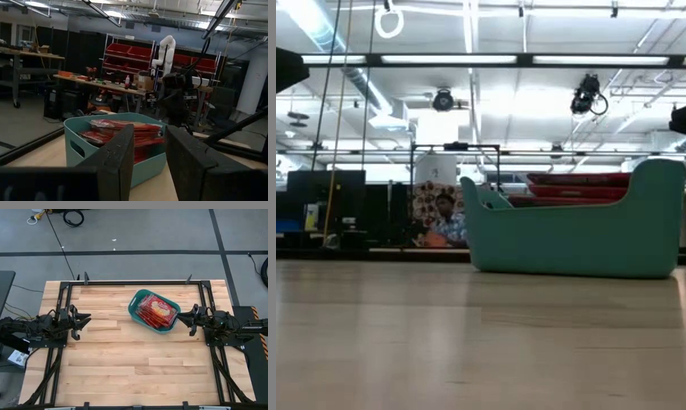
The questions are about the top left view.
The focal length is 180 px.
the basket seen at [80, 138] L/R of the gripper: left
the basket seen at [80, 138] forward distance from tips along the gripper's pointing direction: 0.196 meters
